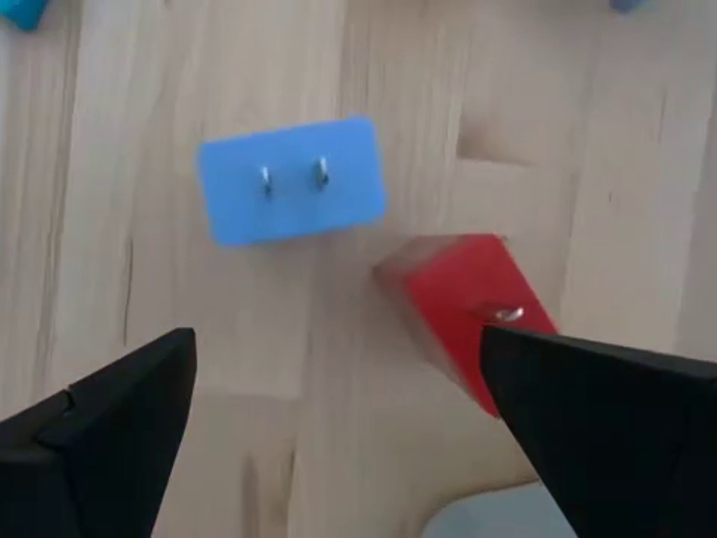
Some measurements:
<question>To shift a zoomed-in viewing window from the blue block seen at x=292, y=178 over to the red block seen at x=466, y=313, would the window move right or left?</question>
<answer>Right.</answer>
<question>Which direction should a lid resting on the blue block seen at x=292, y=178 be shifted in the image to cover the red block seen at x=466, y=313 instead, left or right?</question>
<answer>Right.</answer>
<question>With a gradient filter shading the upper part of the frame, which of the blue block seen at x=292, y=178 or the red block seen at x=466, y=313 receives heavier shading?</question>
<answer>The blue block.</answer>
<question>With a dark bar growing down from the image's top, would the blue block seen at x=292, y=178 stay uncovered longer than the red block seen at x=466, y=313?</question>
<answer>No.</answer>
